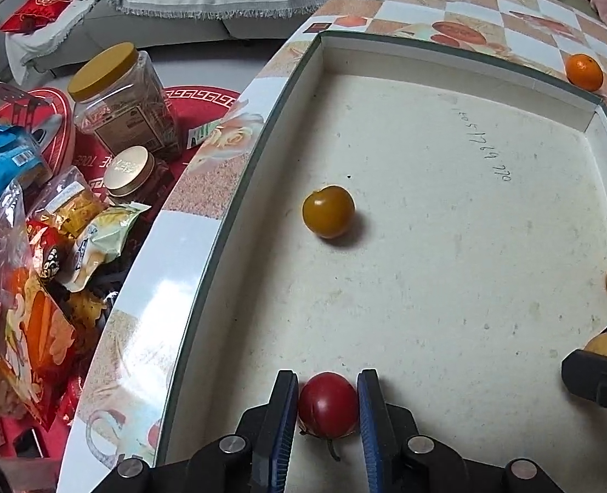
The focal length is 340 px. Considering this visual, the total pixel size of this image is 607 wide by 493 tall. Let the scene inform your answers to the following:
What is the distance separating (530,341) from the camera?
0.121 metres

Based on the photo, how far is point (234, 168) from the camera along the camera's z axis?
0.193m

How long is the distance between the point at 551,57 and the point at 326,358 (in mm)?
361

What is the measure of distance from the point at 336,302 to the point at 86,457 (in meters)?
0.152

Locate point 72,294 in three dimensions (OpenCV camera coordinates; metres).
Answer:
(-0.257, 0.043, 0.309)

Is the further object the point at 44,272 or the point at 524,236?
the point at 44,272

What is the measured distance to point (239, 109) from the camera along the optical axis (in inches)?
8.68

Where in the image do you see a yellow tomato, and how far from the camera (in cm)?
(327, 211), 14.2 cm

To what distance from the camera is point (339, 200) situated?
142 mm

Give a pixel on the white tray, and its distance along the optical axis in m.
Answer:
(434, 61), 0.195 m

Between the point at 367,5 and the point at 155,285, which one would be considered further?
the point at 367,5

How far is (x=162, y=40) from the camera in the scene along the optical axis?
3.813 feet

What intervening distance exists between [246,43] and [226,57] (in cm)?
12.1

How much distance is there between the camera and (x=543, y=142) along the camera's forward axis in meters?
0.176

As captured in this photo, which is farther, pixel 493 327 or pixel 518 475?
pixel 493 327

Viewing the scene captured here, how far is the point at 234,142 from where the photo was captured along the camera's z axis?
204 millimetres

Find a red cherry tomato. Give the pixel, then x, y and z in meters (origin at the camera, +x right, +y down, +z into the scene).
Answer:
(327, 404), at (0.008, 0.053, 0.104)

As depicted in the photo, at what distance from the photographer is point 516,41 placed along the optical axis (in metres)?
0.251

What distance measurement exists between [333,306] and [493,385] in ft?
0.253

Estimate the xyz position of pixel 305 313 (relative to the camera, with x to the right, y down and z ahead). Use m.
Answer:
(0.001, 0.028, 0.141)
